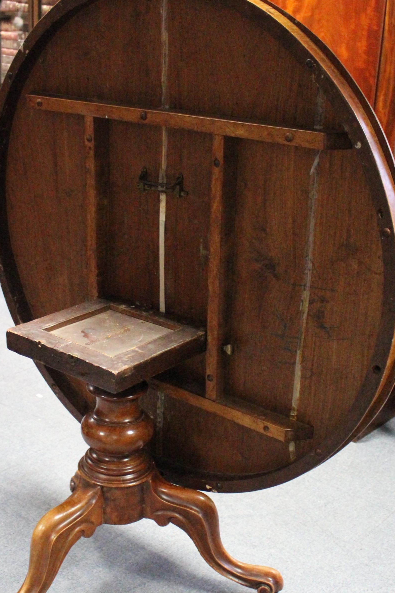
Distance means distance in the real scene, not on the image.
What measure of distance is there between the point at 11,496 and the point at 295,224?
1341 mm

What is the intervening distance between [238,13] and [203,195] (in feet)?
1.10

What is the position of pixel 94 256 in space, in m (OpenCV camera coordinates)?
(-0.22, -0.08, 1.72)

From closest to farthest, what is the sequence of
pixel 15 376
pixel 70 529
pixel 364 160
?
pixel 364 160, pixel 70 529, pixel 15 376

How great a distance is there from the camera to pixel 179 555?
2111mm

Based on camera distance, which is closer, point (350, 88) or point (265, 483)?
point (350, 88)

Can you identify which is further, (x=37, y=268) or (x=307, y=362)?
(x=37, y=268)

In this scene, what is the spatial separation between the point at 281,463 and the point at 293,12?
1.42 meters

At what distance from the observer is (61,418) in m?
2.80

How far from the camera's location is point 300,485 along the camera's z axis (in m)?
2.46

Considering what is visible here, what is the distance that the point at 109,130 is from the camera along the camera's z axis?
1.65 metres

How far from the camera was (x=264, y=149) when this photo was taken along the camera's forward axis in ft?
4.71

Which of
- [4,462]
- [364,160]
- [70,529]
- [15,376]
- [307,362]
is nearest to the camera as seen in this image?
[364,160]

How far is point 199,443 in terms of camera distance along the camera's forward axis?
174cm

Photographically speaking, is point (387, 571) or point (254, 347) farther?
point (387, 571)

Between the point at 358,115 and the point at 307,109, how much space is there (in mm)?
120

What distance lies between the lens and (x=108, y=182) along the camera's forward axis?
169 cm

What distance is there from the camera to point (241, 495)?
2397 millimetres

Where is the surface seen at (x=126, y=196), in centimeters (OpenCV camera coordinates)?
(-15, -20, 168)

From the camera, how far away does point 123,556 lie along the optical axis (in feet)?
6.89

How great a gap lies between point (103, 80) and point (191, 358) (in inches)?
22.8

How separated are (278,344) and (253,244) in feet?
0.62

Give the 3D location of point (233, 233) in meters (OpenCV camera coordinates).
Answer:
(0.07, -0.12, 1.52)
